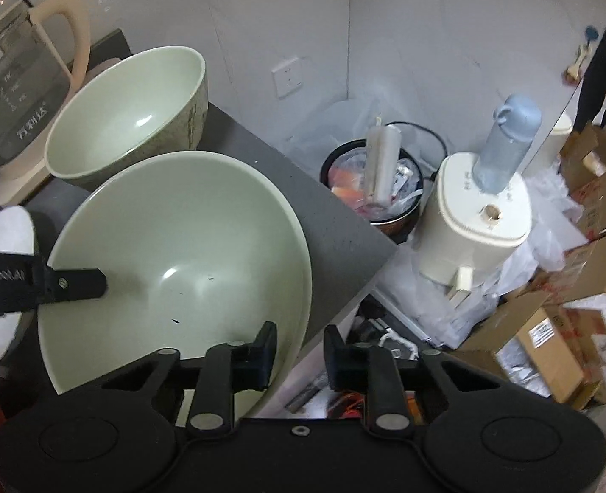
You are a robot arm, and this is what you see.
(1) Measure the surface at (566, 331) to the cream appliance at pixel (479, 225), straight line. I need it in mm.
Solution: approx. 272 mm
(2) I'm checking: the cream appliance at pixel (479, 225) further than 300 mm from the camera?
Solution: yes
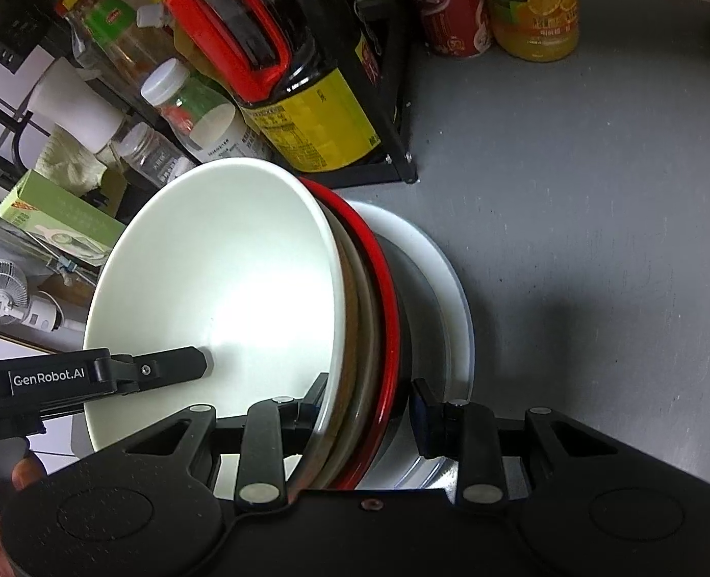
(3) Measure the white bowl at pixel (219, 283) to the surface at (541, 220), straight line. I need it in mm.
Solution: approx. 197 mm
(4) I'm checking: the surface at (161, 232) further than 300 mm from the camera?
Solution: no
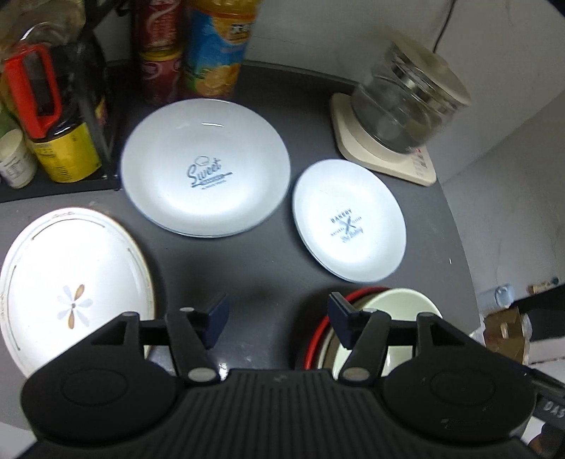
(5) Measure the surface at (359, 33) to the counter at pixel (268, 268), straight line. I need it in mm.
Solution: approx. 410 mm
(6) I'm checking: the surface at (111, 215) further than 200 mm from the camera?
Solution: yes
